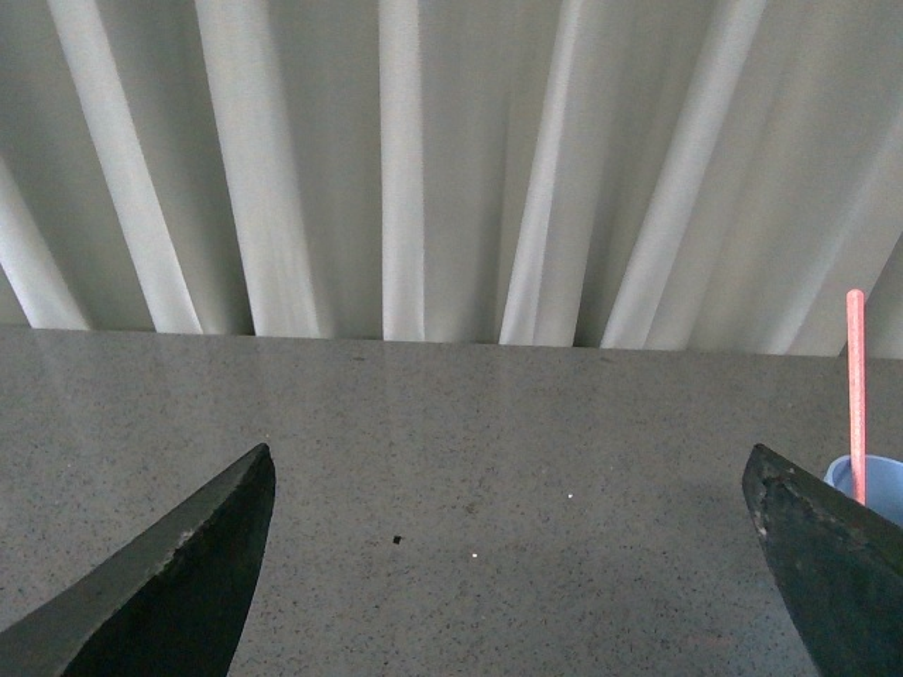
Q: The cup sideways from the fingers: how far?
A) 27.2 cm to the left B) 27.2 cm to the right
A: B) 27.2 cm to the right
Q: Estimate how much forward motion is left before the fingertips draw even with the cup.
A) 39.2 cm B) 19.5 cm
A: B) 19.5 cm
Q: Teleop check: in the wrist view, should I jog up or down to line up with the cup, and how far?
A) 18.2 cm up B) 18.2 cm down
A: B) 18.2 cm down
